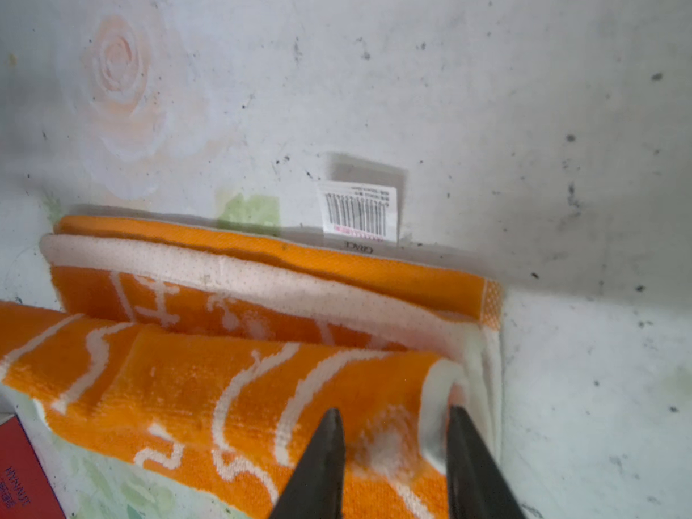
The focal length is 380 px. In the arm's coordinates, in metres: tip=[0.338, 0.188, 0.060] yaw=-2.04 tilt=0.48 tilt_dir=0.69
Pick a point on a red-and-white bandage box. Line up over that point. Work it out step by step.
Red-and-white bandage box: at (3, 481)
Going straight down, the gripper lands at: (397, 416)
Offset right in the picture: about -0.359 m
Offset up in the picture: about -0.208 m
Picture right, in the arm's axes = (cos(yaw), sin(yaw)) = (cos(-2.04), sin(-2.04)) = (-0.452, -0.892)
Picture up, in the arm's axes = (-sin(yaw), cos(yaw)) = (0.892, -0.452)
Move = offset right * picture right + offset up * picture up = -0.359 * (-0.452, -0.892) + (-0.208) * (0.892, -0.452) = (-0.023, 0.414) m
Target = tip + move = (0.338, 0.188) + (-0.023, 0.414) = (0.315, 0.602) m
Length of the move = sqrt((-0.023)^2 + 0.414^2) = 0.415 m
Lined up to begin with (within 0.02 m)? 0.415 >= 0.02, so no
